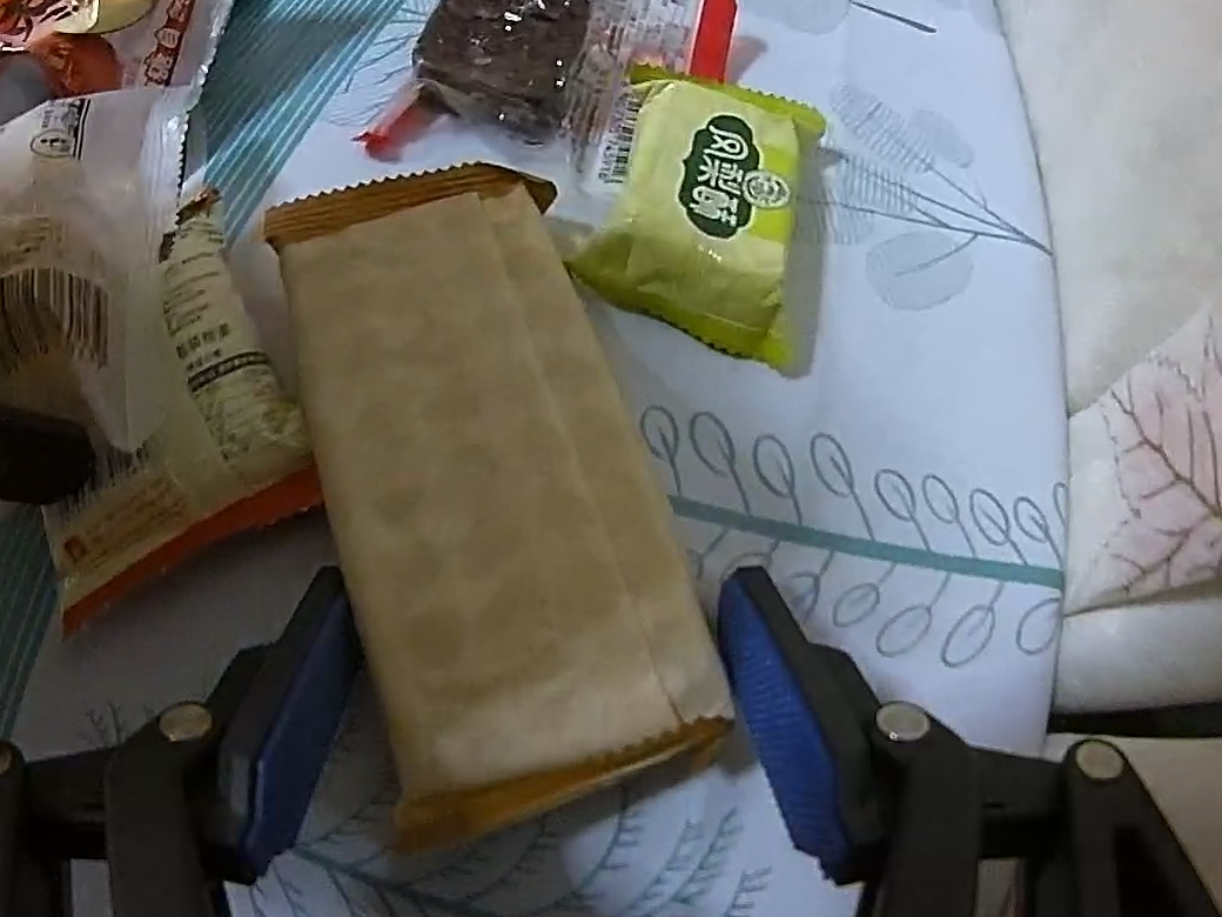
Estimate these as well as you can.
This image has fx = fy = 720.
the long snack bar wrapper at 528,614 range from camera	0.10 m
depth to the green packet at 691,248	0.14 m
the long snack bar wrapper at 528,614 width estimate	0.05 m
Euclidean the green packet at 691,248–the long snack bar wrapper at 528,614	0.07 m
